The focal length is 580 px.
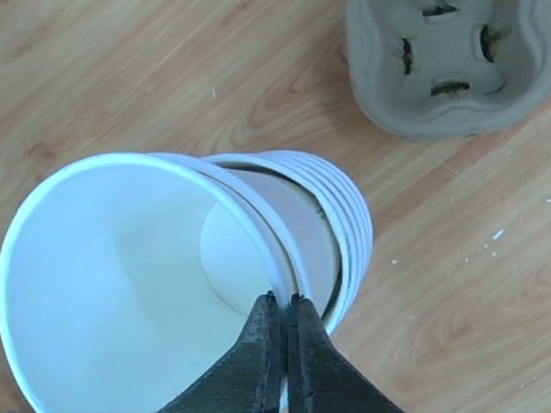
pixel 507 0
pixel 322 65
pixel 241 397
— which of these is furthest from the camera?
pixel 322 65

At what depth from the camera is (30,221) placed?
0.499 ft

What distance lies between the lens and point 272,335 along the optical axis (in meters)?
0.114

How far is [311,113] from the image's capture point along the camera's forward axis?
40.7 cm

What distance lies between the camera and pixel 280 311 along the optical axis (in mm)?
131

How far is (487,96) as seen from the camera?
322mm

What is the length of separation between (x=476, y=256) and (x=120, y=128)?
272 millimetres

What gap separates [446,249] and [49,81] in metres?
0.320

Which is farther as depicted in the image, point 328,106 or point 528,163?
point 328,106

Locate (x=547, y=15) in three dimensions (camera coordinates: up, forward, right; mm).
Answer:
(96, 291, 136)

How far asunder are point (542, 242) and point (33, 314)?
323 millimetres

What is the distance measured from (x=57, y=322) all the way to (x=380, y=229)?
0.269 metres

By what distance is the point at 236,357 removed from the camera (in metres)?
0.099

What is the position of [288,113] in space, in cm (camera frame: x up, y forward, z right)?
(6.4, 41.1, 1.0)

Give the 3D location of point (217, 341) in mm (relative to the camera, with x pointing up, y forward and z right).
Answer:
(-47, 202, -20)

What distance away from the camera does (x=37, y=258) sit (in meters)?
0.161

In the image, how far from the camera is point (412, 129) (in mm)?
309

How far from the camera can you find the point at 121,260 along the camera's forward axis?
184mm

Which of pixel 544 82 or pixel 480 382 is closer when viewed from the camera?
pixel 544 82

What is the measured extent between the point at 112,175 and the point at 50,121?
1.063 feet

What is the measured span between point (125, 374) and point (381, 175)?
0.260m

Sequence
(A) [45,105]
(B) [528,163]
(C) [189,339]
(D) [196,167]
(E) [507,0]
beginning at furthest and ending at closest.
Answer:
(A) [45,105]
(B) [528,163]
(E) [507,0]
(C) [189,339]
(D) [196,167]
